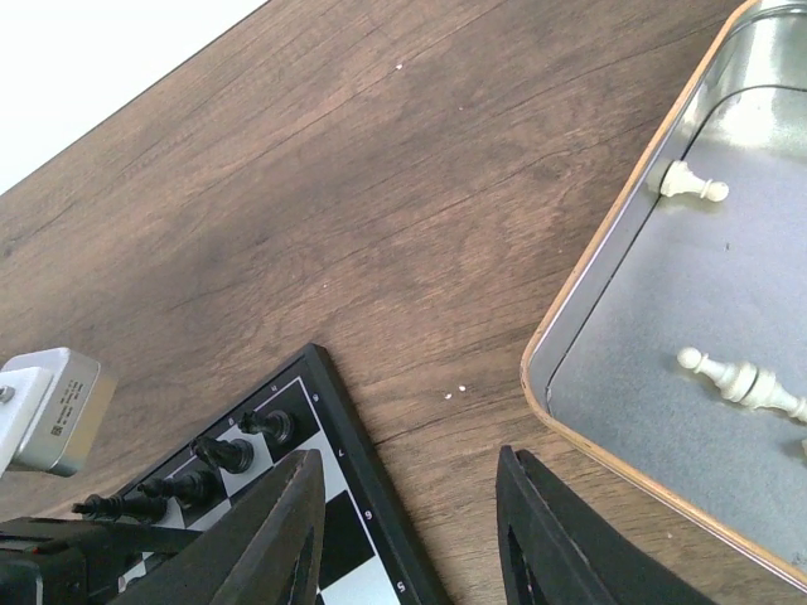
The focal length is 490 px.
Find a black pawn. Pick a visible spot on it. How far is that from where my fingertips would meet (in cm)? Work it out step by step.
Where the fingertips would meet: at (409, 480), depth ≈ 9.5 cm
Black pawn: at (233, 454), depth ≈ 24.8 cm
Forward = object depth - fingertip depth = 24.8 - 9.5 = 15.3 cm
Right of the fingertips ≈ -8.6 cm
Down from the fingertips ≈ 4.2 cm
Straight-line distance = √(forward² + right² + down²) = √(15.3² + (-8.6)² + 4.2²) = 18.0 cm
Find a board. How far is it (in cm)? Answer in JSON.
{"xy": [373, 564], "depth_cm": 21.1}
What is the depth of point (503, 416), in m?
0.224
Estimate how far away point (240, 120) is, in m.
0.392
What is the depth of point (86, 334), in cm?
38.3
